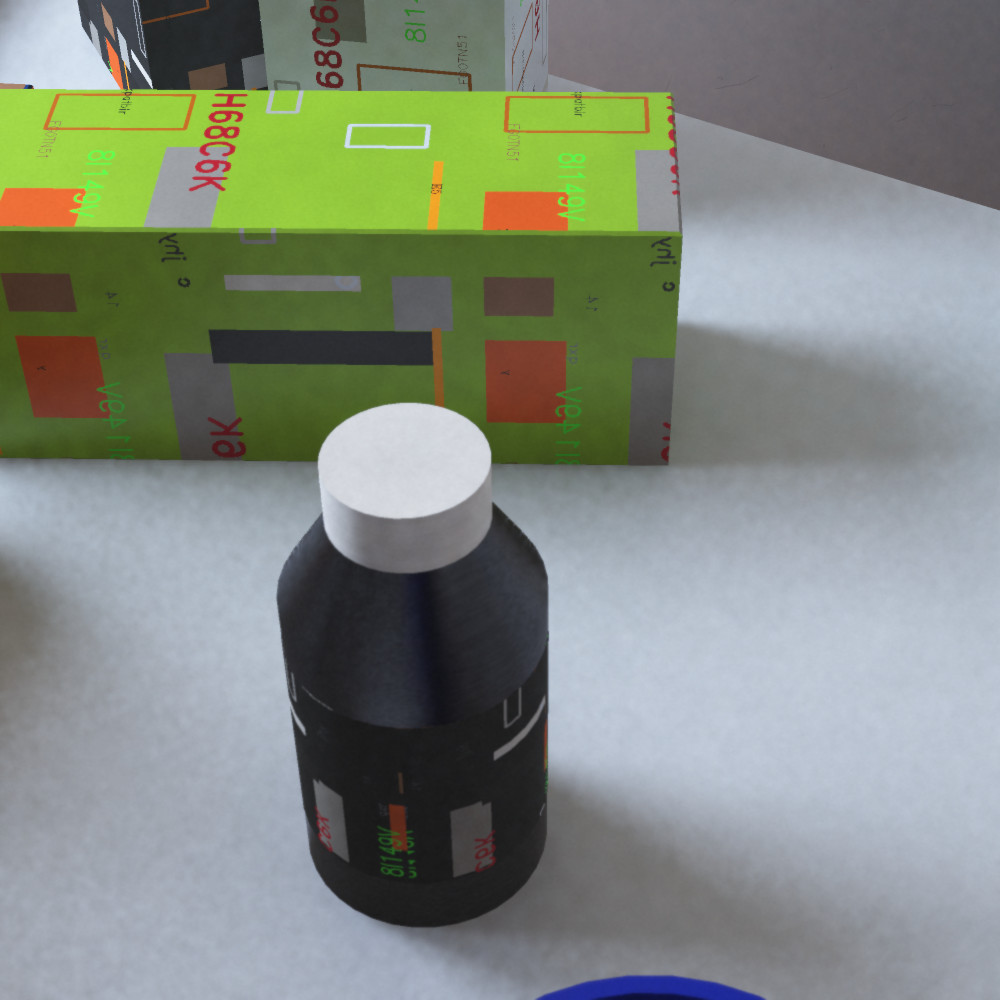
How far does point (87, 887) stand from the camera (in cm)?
39.1

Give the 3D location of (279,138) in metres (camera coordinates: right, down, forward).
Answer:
(-0.054, -0.088, 0.465)

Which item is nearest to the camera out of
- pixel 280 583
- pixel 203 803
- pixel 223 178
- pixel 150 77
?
pixel 280 583

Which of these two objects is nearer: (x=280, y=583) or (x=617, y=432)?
(x=280, y=583)

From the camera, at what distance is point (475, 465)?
32.9cm

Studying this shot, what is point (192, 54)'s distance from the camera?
0.570m

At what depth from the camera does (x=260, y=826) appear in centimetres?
40.2

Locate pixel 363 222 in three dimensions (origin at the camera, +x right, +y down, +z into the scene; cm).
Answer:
(-3.1, -6.4, 43.8)

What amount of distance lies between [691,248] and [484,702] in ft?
0.798

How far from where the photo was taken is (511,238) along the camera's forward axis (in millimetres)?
436

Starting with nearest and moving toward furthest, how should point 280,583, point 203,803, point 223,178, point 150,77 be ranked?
point 280,583 < point 203,803 < point 223,178 < point 150,77

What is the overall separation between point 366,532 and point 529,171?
0.157m

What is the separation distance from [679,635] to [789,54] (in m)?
0.371

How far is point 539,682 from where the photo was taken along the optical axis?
35.6 centimetres

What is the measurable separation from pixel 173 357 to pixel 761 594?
152 millimetres

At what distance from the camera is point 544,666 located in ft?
1.170

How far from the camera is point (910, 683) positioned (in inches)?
16.87

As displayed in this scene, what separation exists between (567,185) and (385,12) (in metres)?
0.105

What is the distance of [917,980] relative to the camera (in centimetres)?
37.2

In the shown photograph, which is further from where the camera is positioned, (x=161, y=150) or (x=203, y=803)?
(x=161, y=150)

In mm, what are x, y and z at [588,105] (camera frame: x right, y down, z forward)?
(22, -98, 474)

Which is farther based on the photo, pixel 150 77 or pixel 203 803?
pixel 150 77

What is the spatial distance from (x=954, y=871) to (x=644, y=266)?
0.151m
